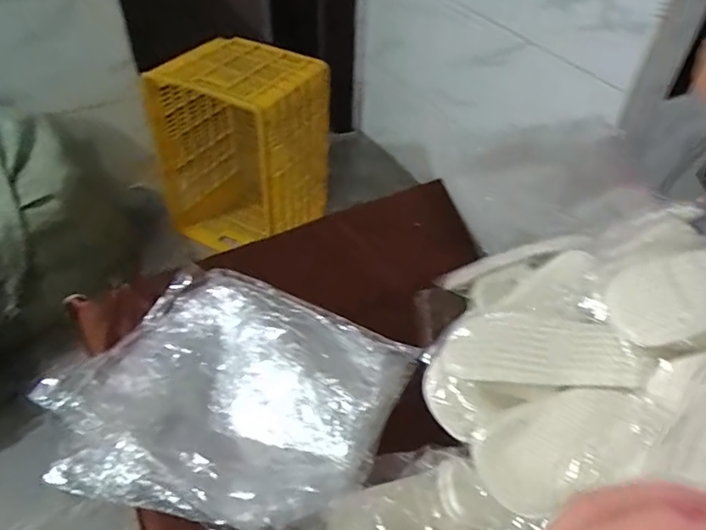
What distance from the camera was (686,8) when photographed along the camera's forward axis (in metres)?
1.294

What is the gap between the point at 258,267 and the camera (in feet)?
3.240

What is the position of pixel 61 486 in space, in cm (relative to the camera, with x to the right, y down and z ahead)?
(-34.5, 26.1, 64.1)

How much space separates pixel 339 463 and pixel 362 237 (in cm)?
54.9

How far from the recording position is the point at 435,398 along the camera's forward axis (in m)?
0.637

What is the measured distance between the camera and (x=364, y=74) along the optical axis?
2483 millimetres

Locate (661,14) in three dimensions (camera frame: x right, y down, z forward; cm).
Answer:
(72.7, -58.9, 127.8)

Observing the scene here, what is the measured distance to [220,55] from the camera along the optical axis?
171.9cm

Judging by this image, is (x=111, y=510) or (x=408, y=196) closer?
(x=408, y=196)

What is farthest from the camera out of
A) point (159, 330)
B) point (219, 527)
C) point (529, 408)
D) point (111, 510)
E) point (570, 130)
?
point (111, 510)

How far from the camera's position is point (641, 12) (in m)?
1.308

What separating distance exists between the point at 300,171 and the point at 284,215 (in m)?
0.160

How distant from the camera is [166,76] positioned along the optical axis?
1623mm

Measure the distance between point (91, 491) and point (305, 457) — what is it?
0.853 feet

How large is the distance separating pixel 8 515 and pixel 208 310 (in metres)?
1.073

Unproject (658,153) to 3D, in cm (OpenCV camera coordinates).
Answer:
(88.5, -32.4, 157.3)

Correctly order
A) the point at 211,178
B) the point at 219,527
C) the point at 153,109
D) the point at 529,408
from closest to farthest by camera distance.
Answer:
the point at 529,408, the point at 219,527, the point at 153,109, the point at 211,178

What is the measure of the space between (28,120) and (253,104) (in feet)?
1.911

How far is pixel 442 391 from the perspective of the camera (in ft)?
2.074

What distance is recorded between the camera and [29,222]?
154.6 cm

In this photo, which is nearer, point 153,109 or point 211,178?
point 153,109

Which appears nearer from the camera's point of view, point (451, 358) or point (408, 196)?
point (451, 358)

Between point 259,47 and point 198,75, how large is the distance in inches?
12.71
